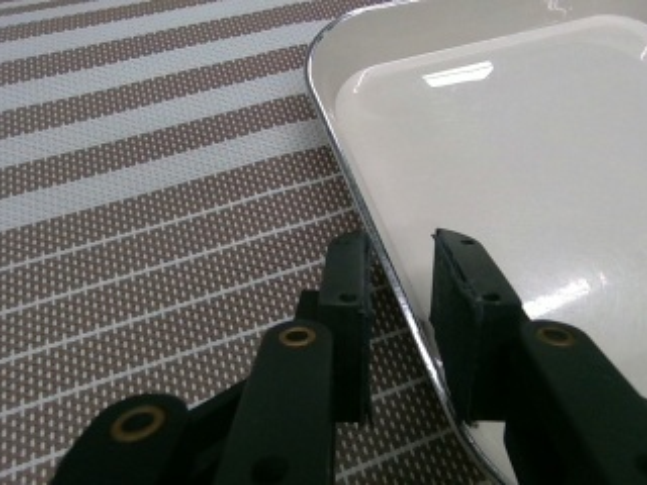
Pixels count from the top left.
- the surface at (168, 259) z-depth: 0.12 meters
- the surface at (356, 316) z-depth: 0.07 meters
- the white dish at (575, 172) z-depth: 0.13 meters
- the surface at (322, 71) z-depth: 0.14 meters
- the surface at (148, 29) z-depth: 0.17 meters
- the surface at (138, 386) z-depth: 0.11 meters
